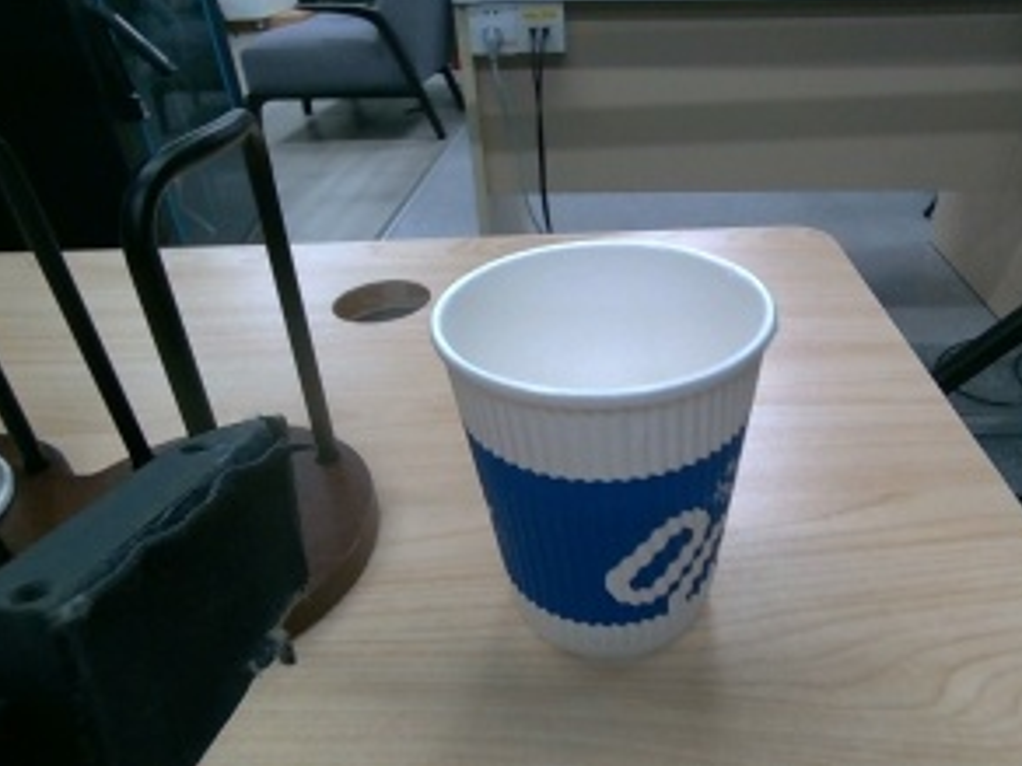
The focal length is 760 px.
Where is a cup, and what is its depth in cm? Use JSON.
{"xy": [603, 438], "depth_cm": 15.4}
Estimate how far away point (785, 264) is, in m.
0.42
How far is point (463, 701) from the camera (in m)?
0.20
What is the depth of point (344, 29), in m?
3.01
